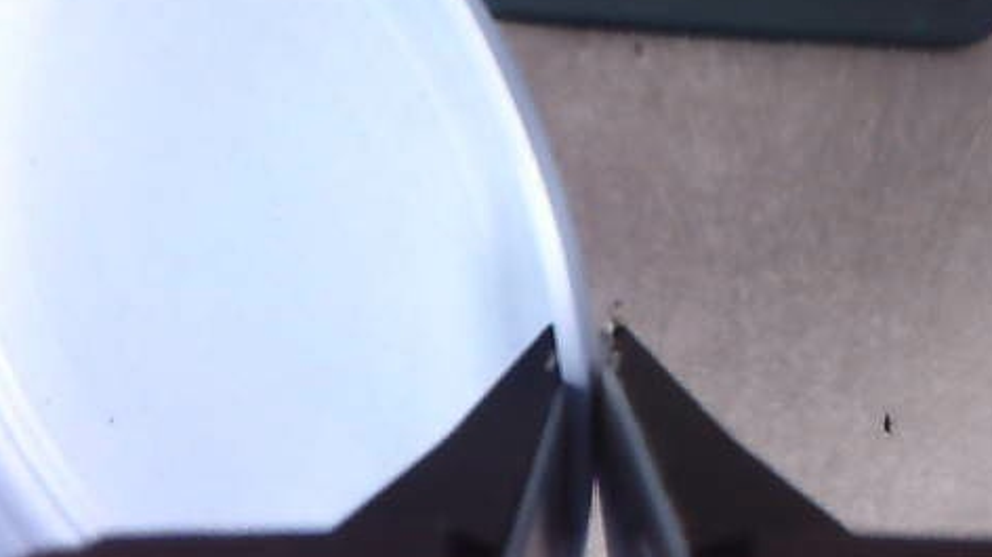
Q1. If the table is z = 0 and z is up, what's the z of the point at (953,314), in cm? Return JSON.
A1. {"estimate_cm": 0.0}

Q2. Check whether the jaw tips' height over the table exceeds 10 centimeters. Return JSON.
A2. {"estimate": true}

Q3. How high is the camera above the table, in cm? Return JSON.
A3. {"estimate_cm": 33.6}

